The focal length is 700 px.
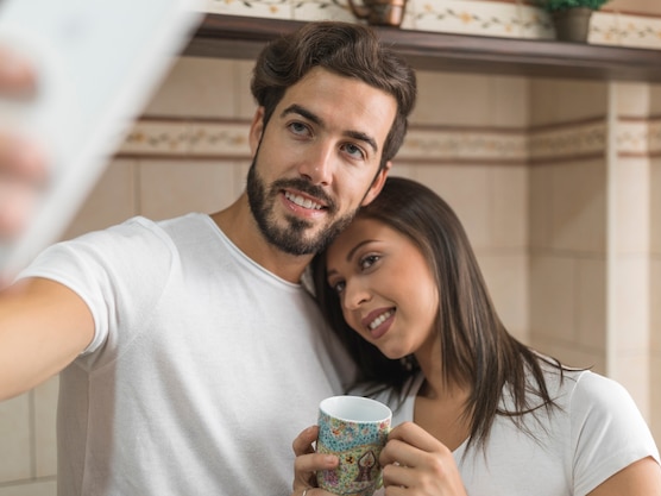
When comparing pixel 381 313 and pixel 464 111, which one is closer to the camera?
pixel 381 313

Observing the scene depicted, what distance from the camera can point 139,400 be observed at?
105cm

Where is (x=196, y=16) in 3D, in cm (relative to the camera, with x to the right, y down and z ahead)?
(-24, -42, 126)

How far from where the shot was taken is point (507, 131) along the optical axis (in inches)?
82.9

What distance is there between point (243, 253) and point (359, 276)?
21 cm

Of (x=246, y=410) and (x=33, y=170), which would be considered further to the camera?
(x=246, y=410)

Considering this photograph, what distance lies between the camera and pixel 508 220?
2.13m

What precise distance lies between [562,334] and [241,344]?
1240 mm

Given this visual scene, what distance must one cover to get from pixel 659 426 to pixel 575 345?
299 mm

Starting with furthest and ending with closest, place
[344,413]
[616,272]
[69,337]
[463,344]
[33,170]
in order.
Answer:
[616,272], [463,344], [344,413], [69,337], [33,170]

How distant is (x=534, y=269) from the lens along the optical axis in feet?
7.06

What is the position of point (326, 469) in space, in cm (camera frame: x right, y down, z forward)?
(-1, 30, 95)

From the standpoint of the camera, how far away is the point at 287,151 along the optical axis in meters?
1.14

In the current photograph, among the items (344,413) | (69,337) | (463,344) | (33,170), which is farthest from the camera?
(463,344)

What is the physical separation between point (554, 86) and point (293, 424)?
1.38 metres

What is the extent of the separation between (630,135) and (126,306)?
4.82 ft

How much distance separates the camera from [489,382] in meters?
1.18

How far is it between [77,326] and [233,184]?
94 centimetres

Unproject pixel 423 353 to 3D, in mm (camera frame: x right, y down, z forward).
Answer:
(172, 195, 1287)

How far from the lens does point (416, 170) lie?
6.49ft

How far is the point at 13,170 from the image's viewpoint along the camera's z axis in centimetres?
29

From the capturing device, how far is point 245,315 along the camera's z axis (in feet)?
3.81

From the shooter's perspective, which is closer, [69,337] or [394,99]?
[69,337]
